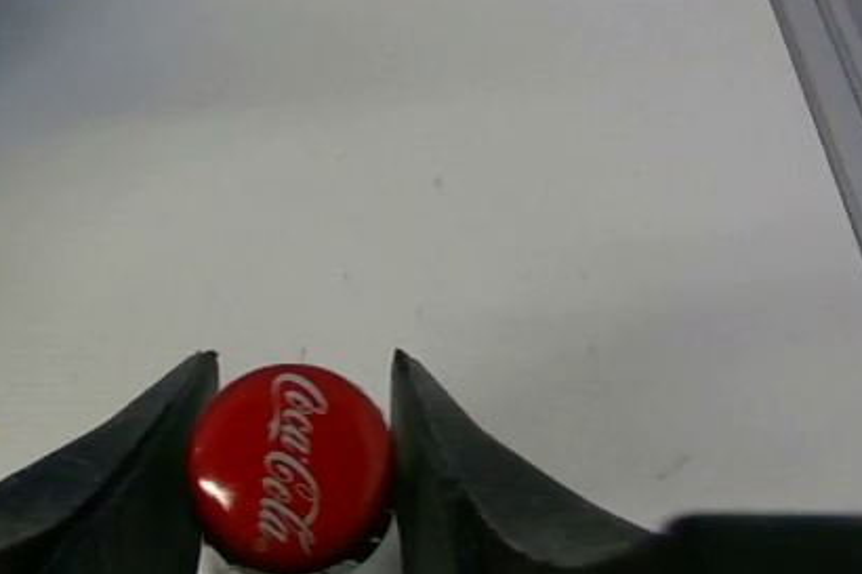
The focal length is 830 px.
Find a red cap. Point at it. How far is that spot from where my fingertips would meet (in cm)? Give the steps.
Where the fingertips would meet: at (300, 378), depth ≈ 14.9 cm
Red cap: at (293, 446), depth ≈ 10.3 cm
Forward = object depth − fingertip depth = 10.3 − 14.9 = -4.6 cm
Right of the fingertips ≈ 0.1 cm
Down from the fingertips ≈ 0.3 cm
Straight-line distance = √(forward² + right² + down²) = √((-4.6)² + 0.1² + 0.3²) = 4.6 cm
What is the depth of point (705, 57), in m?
0.475
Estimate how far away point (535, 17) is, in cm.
48.8
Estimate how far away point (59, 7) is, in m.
0.497
